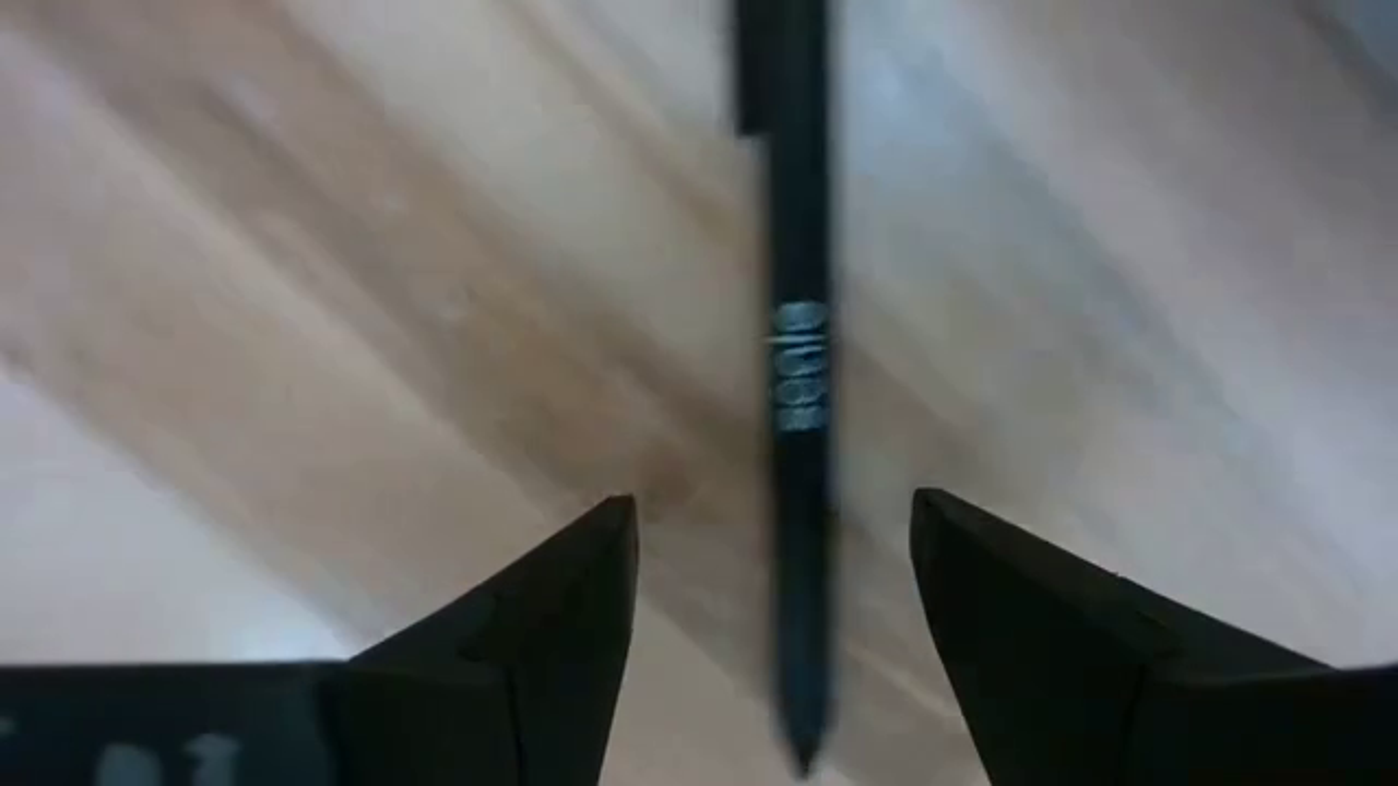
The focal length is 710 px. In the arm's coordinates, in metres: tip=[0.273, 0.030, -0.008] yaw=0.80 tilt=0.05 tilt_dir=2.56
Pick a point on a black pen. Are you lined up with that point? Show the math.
Black pen: pixel (798, 372)
Where the gripper would land: (771, 518)
Gap right in the image ≈ 0.004 m
Gap up in the image ≈ 0.025 m
Image right, in the arm's axes = (cos(yaw), sin(yaw)) = (cos(0.80), sin(0.80)) = (0.697, 0.717)
Image up, in the arm's axes = (-sin(yaw), cos(yaw)) = (-0.717, 0.697)
Move = gap right · image right + gap up · image up = 0.004 · (0.697, 0.717) + 0.025 · (-0.717, 0.697) = (-0.015, 0.020) m
New position = tip + move = (0.273, 0.030) + (-0.015, 0.020) = (0.258, 0.050) m
Distance to move = √((-0.015)² + 0.020²) = 0.025 m
Lined up (within 0.02 m)? 0.025 ≥ 0.02, so no
